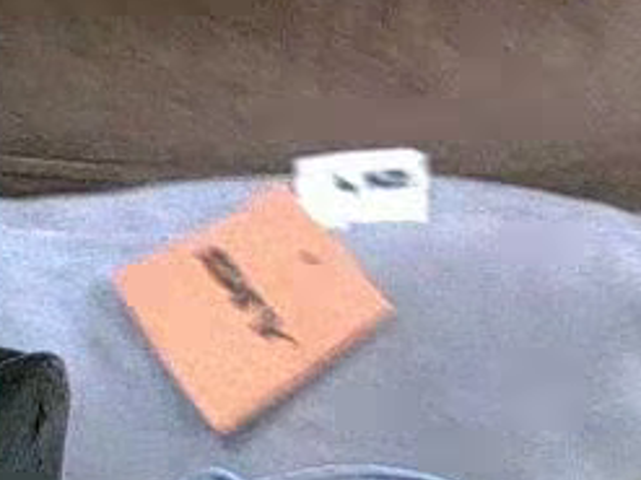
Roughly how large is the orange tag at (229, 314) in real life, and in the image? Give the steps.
Physical size: about 4.7 cm
Endpoints: (161, 361), (337, 241)
Apparent size = sqrt((337 - 161)^2 + (361 - 241)^2) = 213 px
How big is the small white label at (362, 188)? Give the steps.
Physical size: about 3.2 cm
Endpoints: (297, 194), (429, 183)
Apparent size = sqrt((429 - 297)^2 + (194 - 183)^2) = 132 px
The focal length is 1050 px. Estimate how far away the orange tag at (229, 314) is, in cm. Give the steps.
Depth = focal length * physical size / apparent size = 1050 * 4.7 / 213 = 23.2 cm
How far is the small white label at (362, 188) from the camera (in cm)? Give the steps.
Depth = focal length * physical size / apparent size = 1050 * 3.2 / 132 = 25.5 cm
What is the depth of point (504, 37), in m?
0.314
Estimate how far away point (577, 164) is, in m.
0.328
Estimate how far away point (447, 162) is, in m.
0.311
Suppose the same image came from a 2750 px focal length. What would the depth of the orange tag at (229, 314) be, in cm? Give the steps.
Depth = focal length * physical size / apparent size = 2750 * 4.7 / 213 = 60.7 cm
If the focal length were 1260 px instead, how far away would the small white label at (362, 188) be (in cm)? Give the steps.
Depth = focal length * physical size / apparent size = 1260 * 3.2 / 132 = 30.5 cm
